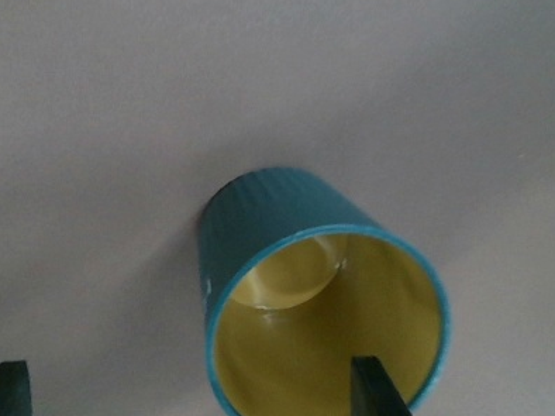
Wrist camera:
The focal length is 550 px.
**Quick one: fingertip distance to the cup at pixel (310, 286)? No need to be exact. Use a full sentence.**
Measured at the fingertips, my distance to the cup at pixel (310, 286) is 11 cm.

